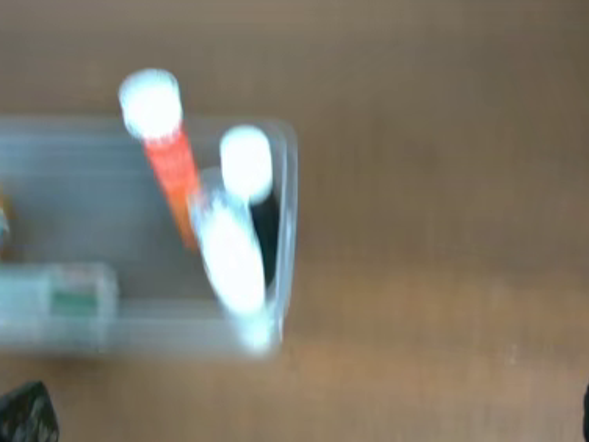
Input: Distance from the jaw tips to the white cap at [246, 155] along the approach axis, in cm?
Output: Approx. 21.4 centimetres
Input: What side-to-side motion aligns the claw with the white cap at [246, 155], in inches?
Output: Left: 1.3 inches
